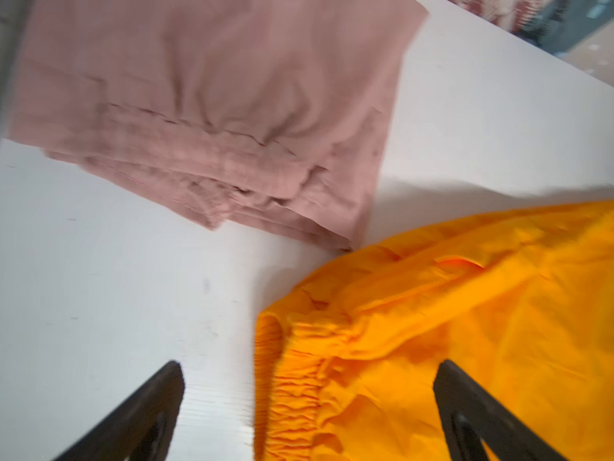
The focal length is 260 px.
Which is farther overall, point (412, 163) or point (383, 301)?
point (412, 163)

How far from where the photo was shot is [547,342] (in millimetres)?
320

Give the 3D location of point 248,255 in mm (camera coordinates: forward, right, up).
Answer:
(256, -58, -23)

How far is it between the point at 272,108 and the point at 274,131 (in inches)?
0.76

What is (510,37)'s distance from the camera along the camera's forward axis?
33.5cm

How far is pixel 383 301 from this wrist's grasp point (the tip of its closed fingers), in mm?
127

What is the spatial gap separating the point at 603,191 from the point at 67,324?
2.166 ft

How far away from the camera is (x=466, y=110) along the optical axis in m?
0.32

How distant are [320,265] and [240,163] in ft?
0.41

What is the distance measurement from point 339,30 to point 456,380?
26.6 centimetres

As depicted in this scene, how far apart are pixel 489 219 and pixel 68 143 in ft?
1.38

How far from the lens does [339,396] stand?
0.21 meters

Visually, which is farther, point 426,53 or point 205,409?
point 426,53

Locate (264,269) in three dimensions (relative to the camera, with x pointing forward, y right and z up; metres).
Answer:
(0.259, -0.043, -0.036)

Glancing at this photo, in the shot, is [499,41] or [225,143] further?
[499,41]

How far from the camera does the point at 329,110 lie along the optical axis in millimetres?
217

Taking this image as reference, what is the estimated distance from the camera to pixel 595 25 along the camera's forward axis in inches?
12.76

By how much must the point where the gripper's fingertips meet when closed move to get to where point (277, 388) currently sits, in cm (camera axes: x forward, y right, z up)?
(9.8, -2.1, -6.0)

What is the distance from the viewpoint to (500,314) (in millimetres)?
303

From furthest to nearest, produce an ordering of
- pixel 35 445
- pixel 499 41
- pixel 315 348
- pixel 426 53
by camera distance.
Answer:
pixel 499 41 → pixel 426 53 → pixel 35 445 → pixel 315 348

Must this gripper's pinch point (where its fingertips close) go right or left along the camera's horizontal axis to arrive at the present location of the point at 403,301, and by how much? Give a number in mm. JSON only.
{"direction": "right", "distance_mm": 78}

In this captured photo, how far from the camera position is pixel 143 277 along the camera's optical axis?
23.5 cm

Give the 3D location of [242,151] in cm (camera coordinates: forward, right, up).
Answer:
(21.8, -5.5, 6.3)

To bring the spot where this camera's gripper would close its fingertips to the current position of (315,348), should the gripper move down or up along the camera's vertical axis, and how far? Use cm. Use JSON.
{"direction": "down", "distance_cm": 3.3}

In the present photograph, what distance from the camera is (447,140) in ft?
1.02

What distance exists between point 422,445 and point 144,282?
0.28 metres

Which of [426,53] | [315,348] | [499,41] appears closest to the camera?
[315,348]
